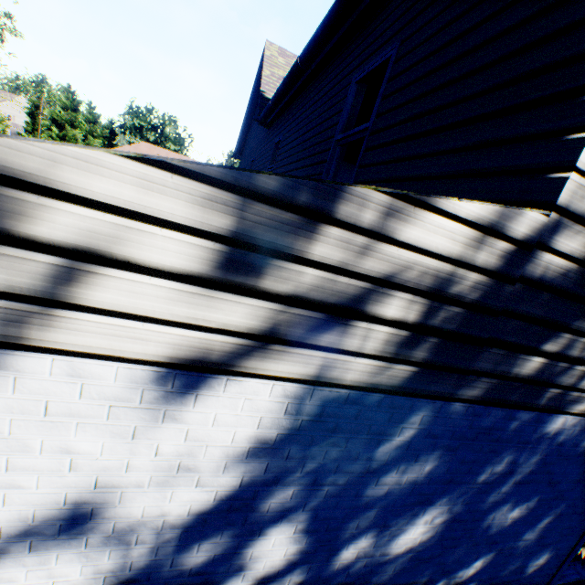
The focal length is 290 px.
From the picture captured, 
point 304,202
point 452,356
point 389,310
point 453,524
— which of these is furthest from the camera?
point 453,524

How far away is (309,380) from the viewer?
123 centimetres

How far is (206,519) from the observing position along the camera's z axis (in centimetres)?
132

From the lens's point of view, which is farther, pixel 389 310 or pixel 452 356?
pixel 452 356

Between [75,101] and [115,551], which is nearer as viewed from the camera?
[115,551]

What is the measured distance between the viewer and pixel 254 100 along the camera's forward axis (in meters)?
15.8

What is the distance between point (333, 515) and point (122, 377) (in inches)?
51.4

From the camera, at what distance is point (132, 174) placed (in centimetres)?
84

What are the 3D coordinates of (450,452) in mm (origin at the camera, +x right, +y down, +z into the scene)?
(881, 891, 1635)

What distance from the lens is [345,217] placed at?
1.05 meters

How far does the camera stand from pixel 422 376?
1395 mm

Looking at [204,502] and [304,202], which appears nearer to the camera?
[304,202]

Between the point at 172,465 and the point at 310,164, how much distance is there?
4.58 meters

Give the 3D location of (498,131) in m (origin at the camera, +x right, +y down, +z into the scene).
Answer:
(1.14, -0.89, 1.62)

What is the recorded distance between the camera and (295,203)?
38.8 inches

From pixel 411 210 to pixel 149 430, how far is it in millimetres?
1295

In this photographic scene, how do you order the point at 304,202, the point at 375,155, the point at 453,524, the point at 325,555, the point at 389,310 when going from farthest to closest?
1. the point at 375,155
2. the point at 453,524
3. the point at 325,555
4. the point at 389,310
5. the point at 304,202

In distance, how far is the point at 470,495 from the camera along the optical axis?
6.00ft

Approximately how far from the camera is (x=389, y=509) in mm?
1656

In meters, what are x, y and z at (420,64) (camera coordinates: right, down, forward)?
(1.08, -1.91, 2.45)

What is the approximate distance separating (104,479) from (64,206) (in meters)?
1.01

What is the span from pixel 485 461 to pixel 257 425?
148cm

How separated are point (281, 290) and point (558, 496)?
2.72 metres
